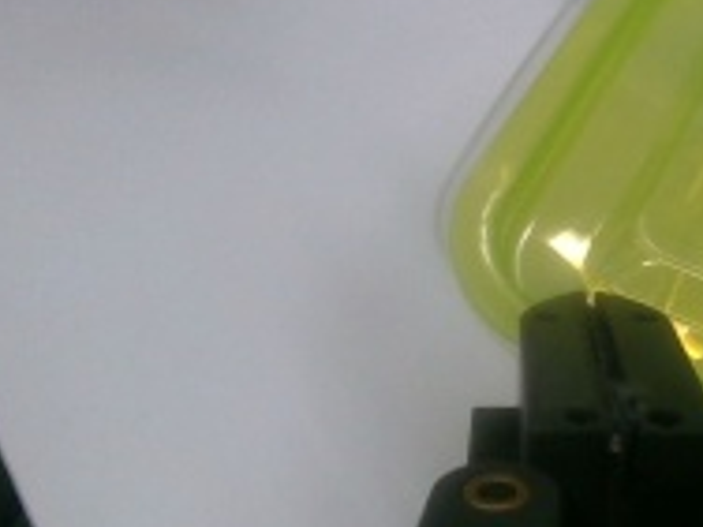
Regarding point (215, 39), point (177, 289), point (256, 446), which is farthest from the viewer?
point (215, 39)

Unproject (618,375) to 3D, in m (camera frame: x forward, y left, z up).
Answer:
(0.085, -0.029, -0.012)

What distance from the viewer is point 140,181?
0.673ft

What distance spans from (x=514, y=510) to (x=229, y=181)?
5.70 inches

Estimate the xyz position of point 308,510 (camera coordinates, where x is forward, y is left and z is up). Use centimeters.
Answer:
(15.2, 0.8, -4.6)

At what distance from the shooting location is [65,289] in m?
0.19

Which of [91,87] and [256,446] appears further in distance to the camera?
[91,87]

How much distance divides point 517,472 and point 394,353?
9.4 cm

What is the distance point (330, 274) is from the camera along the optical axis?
181 millimetres

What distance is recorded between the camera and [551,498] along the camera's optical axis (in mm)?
69

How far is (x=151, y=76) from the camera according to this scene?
0.23 metres

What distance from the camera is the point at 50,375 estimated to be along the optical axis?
0.587ft

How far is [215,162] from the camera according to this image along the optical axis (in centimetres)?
20.5

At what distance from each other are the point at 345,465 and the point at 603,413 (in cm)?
8.6

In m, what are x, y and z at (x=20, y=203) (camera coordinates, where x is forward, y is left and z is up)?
(0.207, 0.074, 0.013)

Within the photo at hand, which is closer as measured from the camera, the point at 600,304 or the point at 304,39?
the point at 600,304

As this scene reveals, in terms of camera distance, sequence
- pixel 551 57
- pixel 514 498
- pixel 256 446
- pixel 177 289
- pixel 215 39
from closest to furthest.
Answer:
pixel 514 498 < pixel 256 446 < pixel 177 289 < pixel 551 57 < pixel 215 39

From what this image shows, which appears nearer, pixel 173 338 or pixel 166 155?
pixel 173 338

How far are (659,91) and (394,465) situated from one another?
113 millimetres

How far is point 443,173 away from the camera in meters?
0.19

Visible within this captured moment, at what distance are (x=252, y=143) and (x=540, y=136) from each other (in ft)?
0.23

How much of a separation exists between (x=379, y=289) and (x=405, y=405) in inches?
1.11

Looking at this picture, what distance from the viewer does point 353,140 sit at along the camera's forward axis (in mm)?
202
